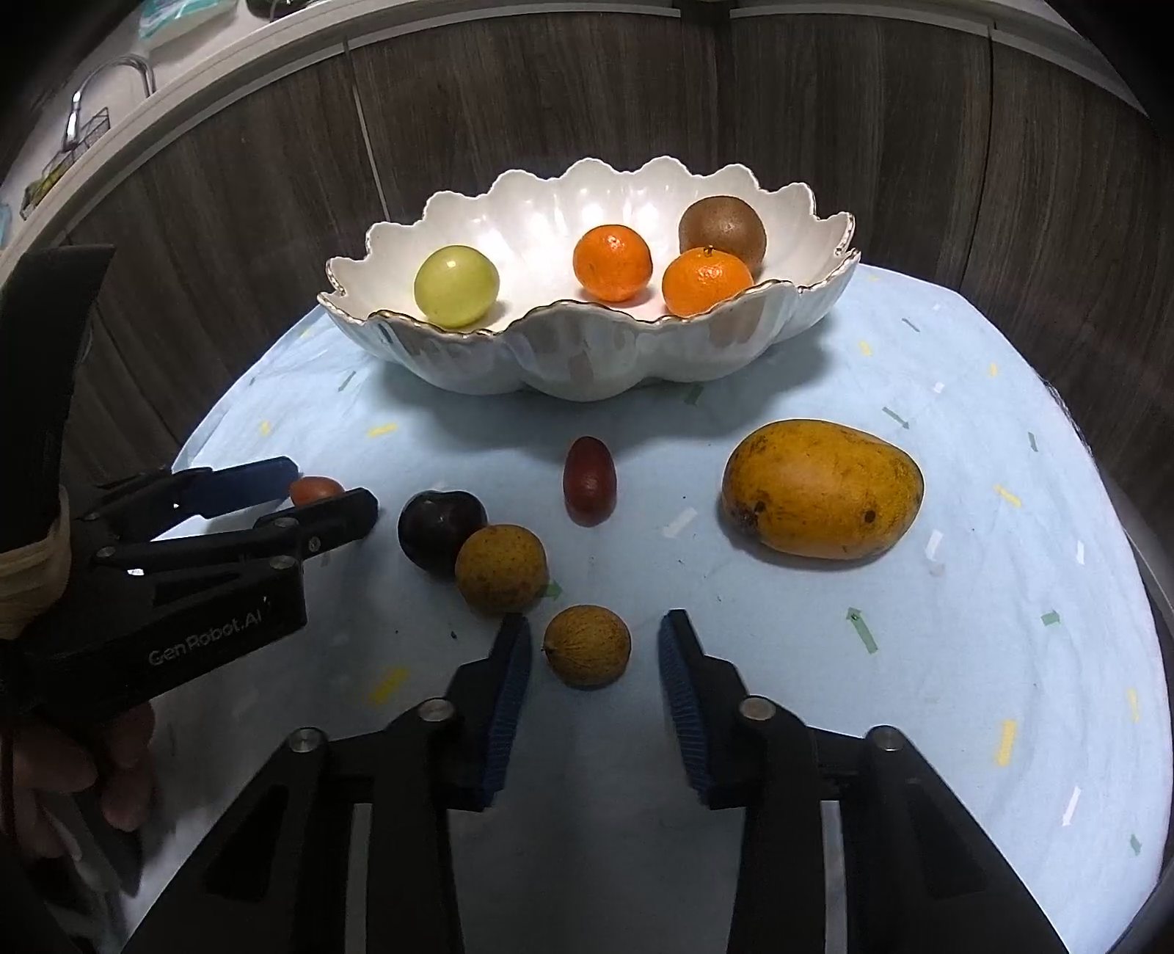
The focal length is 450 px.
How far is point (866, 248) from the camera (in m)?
0.356
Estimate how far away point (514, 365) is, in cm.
14.4
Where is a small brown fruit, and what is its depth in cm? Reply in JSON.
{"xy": [588, 646], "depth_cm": 10.9}
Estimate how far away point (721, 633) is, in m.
0.124
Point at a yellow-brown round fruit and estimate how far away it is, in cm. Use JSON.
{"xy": [501, 567], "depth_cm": 12.4}
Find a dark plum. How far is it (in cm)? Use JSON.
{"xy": [442, 529], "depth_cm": 13.5}
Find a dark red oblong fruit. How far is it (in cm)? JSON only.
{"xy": [589, 479], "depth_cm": 14.9}
